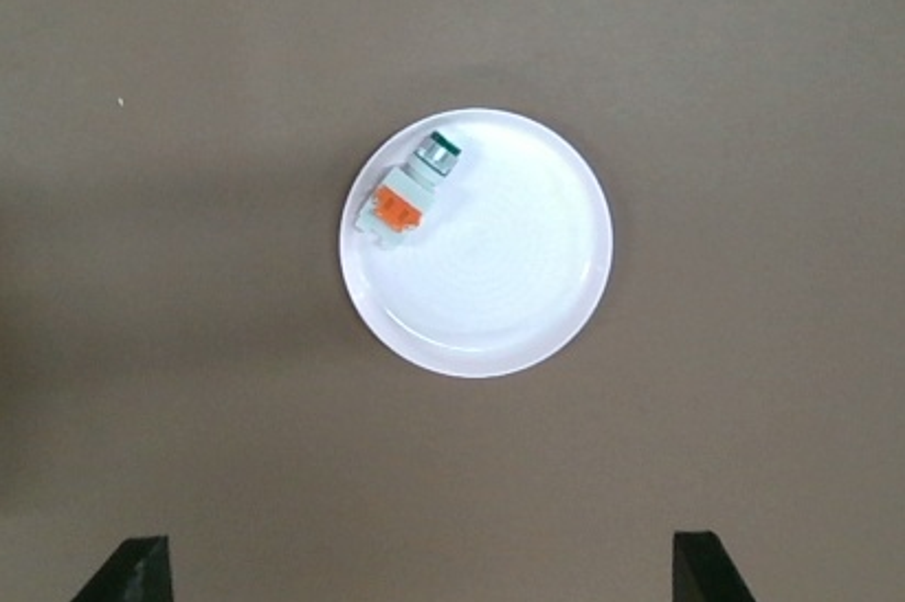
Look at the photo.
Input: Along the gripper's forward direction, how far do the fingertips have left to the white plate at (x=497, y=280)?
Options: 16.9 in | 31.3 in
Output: 16.9 in
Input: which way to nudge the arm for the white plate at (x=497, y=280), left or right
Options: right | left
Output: right
